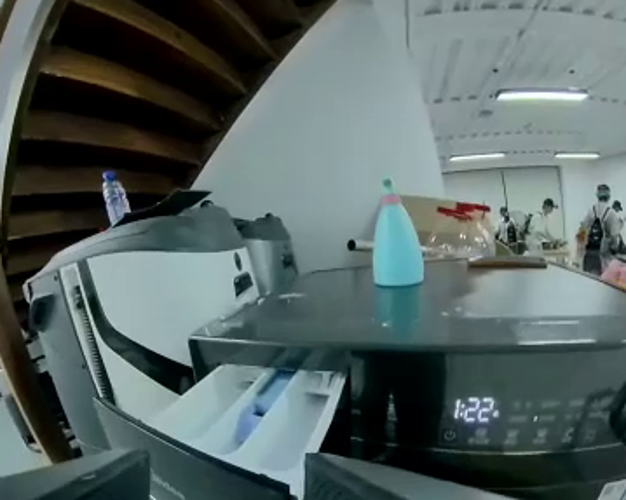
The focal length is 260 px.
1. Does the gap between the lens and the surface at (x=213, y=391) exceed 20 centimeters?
yes
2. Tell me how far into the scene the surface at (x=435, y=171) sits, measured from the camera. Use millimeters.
1745 millimeters
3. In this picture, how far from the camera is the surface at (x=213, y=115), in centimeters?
170.3 centimeters
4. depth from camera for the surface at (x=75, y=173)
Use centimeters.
107.5 centimeters
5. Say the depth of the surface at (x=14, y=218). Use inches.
33.1 inches
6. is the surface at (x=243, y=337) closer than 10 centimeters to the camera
no
